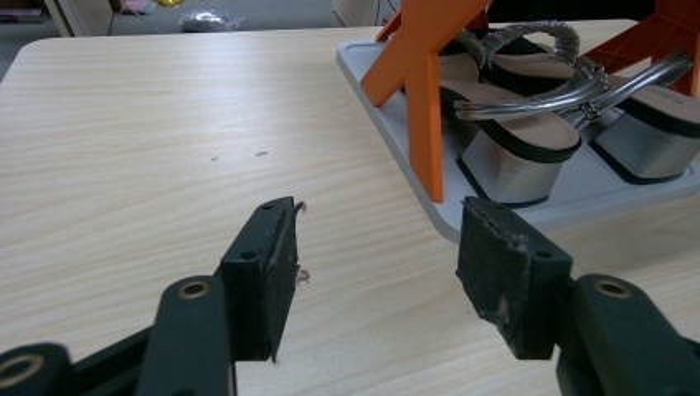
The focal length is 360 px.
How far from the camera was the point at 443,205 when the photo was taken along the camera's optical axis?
23.2 cm

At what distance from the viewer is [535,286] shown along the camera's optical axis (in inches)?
2.84

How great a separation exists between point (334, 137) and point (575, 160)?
7.38 inches

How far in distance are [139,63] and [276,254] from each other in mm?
332

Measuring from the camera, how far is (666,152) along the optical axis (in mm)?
247

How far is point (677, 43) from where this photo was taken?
11.18 inches

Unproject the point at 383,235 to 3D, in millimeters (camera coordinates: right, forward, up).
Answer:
(21, 224, -23)

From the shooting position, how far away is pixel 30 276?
0.603 feet

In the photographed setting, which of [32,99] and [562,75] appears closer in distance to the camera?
[32,99]

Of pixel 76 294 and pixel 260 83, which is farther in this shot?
pixel 260 83

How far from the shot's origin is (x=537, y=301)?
0.239 feet

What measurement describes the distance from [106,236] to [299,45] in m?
0.269

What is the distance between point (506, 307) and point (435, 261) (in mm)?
137

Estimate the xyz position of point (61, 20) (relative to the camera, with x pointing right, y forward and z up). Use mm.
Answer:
(-1010, 1248, 624)

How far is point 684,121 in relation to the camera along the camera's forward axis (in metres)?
0.230

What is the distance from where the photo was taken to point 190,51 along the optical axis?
348 mm

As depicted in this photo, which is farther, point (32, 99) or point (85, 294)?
point (32, 99)

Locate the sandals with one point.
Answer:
(529,137)
